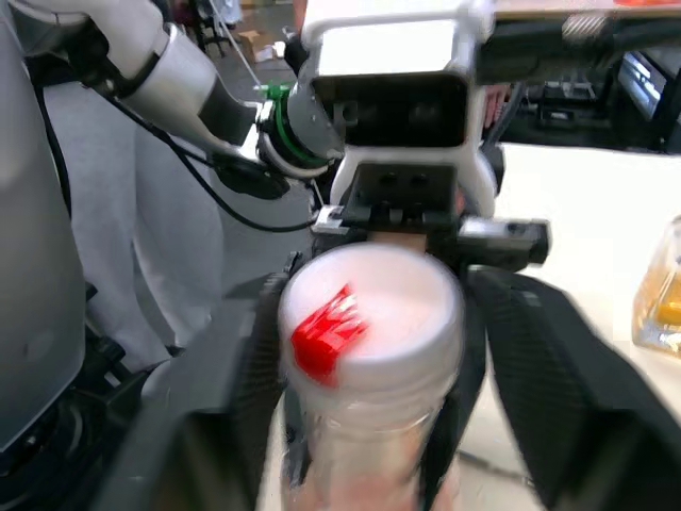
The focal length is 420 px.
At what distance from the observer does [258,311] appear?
7.2 cm

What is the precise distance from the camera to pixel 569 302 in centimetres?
7.5

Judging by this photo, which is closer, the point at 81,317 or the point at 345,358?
the point at 345,358

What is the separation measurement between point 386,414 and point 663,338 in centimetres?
31.4

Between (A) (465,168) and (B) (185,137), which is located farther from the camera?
(B) (185,137)

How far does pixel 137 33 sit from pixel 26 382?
243 millimetres

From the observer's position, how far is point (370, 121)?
0.12 metres

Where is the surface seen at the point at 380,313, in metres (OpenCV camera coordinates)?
(0.008, 0.013, 0.086)

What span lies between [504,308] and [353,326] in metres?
0.03

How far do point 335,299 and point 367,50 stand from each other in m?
0.07

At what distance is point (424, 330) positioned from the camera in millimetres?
82

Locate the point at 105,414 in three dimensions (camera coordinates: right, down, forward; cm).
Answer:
(-22.0, 15.2, 38.2)

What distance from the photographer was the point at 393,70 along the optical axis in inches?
4.05

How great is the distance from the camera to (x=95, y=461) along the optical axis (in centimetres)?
35.4

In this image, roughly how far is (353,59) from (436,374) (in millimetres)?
80

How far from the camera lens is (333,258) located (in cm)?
10.1

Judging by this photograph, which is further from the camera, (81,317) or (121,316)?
(121,316)

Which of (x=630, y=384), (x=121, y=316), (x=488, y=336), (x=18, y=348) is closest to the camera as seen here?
(x=630, y=384)

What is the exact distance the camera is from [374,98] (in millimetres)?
113

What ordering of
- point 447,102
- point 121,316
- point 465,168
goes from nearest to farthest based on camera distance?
point 447,102 < point 465,168 < point 121,316

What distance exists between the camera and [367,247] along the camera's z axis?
4.15 inches

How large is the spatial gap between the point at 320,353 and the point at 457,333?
0.03 m

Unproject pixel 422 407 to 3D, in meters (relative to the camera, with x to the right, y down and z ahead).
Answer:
(0.016, 0.031, 0.083)
